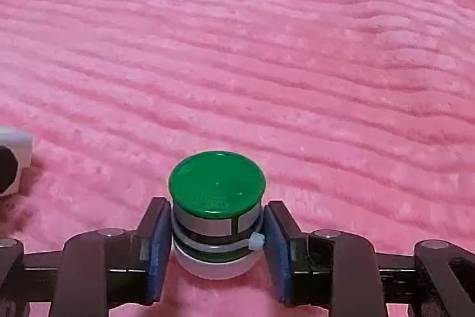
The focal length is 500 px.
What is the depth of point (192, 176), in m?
0.138
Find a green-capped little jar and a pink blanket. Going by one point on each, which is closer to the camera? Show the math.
Green-capped little jar: pixel (216, 190), depth ≈ 13.3 cm
Pink blanket: pixel (414, 80), depth ≈ 25.7 cm
Compare the depths: 13.3 < 25.7
Closer to the camera: green-capped little jar
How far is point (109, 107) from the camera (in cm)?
25.6
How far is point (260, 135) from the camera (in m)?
0.232
